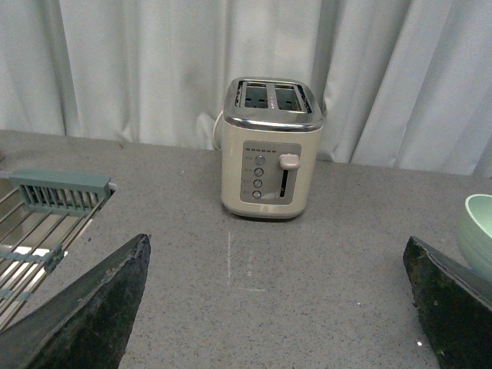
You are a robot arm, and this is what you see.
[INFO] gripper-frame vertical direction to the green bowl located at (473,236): down
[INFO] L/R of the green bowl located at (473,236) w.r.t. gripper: right
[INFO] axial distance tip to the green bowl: 167 mm
